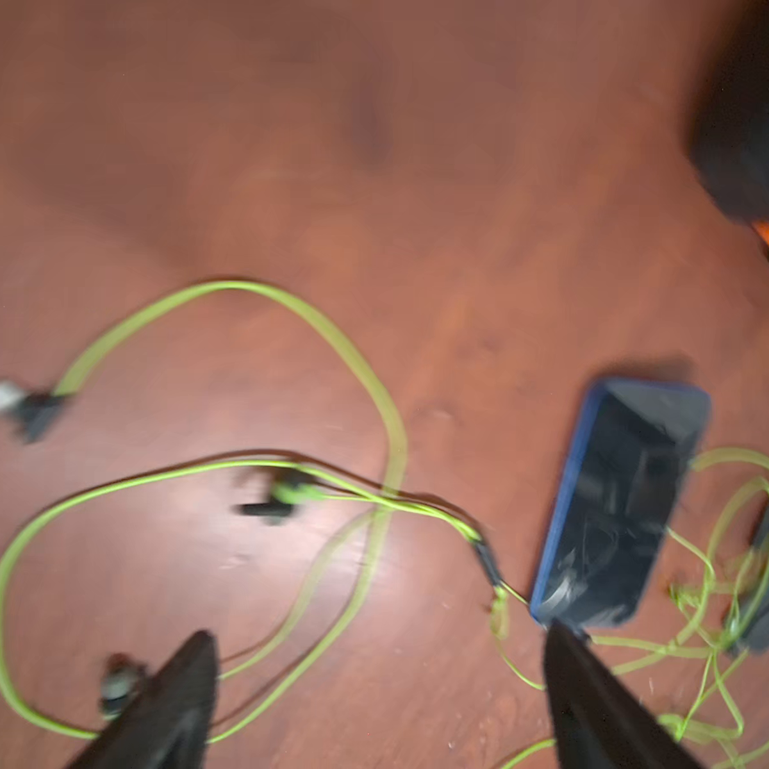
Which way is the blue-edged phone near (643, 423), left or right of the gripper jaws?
Easy: right.
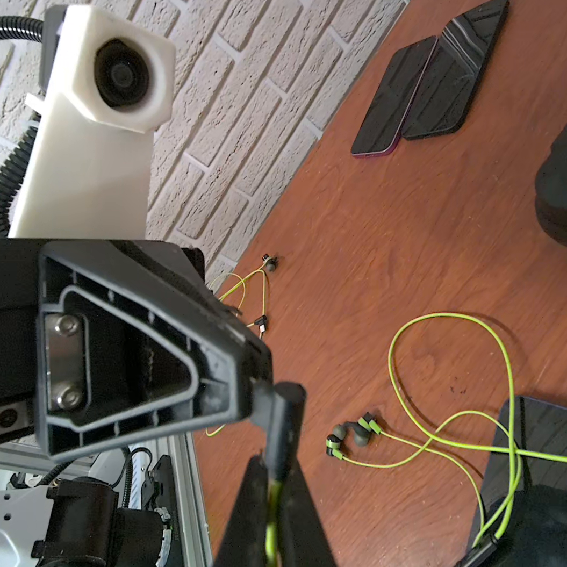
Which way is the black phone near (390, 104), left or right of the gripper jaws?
Easy: right.
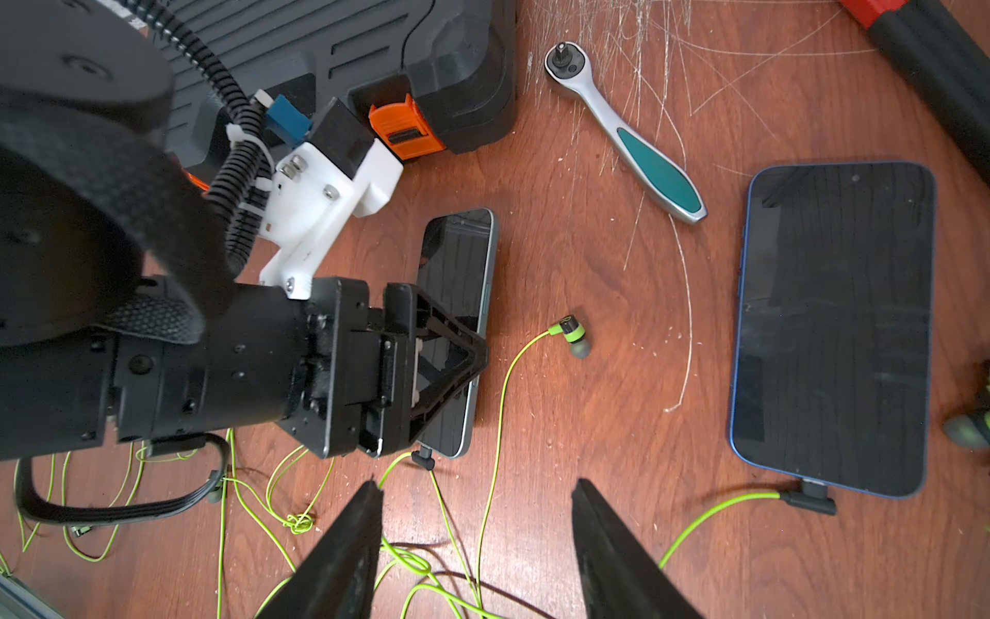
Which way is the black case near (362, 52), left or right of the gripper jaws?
Easy: left.
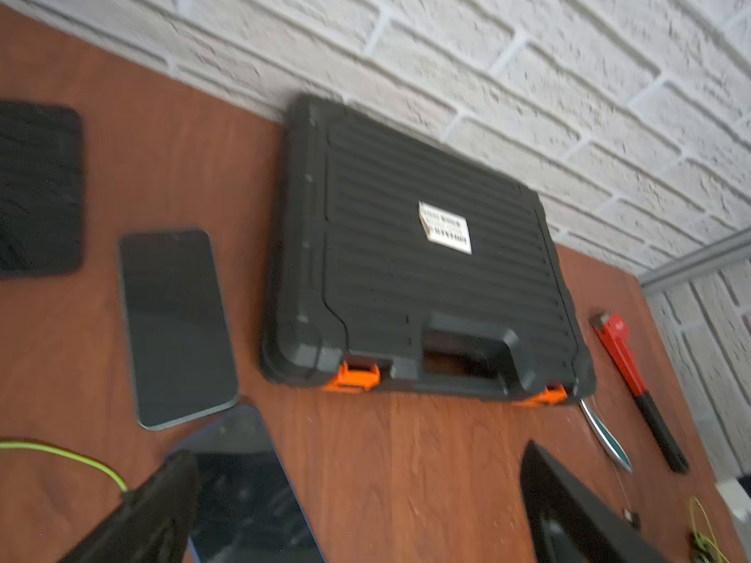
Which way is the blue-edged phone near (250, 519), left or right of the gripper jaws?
Easy: left.
